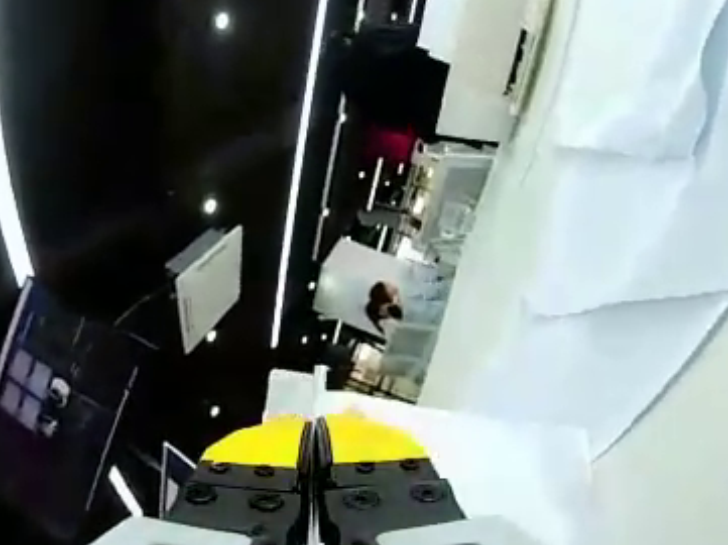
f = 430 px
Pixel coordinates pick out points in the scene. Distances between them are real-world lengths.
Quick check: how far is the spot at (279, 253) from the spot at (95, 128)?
127.8 inches
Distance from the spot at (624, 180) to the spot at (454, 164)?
40.6 inches
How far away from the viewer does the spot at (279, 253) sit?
207.0 inches
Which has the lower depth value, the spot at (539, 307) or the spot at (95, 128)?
the spot at (539, 307)
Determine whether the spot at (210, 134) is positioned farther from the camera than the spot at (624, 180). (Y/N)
Y
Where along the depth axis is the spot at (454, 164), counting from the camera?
45.7 inches
